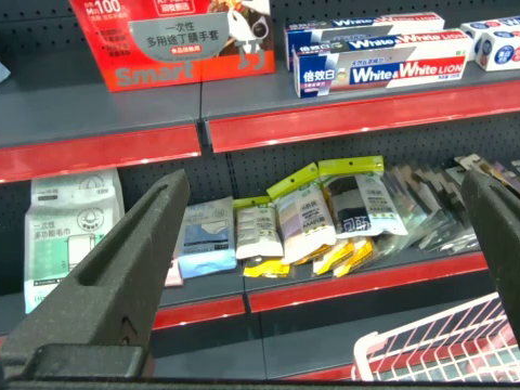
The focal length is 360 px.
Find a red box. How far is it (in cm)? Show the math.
Pixel: (165, 42)
Endpoints: (90, 46), (272, 46)
Apparent size = 272 - 90 = 182 px
True size ≈ 23.4 cm
Distance from the camera = focal length × true size / apparent size = 360 × 23.4 / 182 = 46.3 cm
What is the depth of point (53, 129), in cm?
44.5
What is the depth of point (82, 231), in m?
0.737
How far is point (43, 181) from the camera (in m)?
0.750
